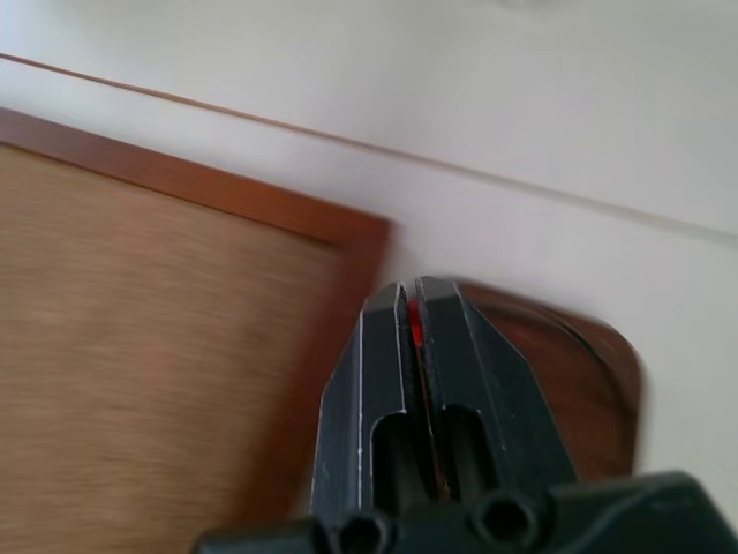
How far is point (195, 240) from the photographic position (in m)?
0.16

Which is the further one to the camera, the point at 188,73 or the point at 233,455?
the point at 188,73

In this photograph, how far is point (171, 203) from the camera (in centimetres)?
16.9

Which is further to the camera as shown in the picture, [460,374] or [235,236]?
[235,236]

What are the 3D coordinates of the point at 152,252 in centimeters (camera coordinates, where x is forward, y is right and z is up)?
(16.1, -7.5, 0.9)

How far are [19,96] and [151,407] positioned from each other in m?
0.15

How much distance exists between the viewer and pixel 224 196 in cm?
17.0

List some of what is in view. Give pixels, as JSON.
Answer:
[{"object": "red pushpin", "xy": [414, 332]}]

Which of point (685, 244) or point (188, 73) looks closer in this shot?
point (685, 244)

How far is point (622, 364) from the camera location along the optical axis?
156 mm

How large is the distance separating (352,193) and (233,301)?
0.06 meters

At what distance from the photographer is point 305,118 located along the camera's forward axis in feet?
0.64

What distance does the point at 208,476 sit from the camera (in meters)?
0.13

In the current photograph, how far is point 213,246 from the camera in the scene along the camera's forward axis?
0.16m

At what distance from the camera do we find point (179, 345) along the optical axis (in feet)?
0.48

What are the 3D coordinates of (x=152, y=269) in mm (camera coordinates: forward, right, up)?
(158, -74, 3)

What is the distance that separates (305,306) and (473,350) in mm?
91

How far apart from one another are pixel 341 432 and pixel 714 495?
0.473 feet
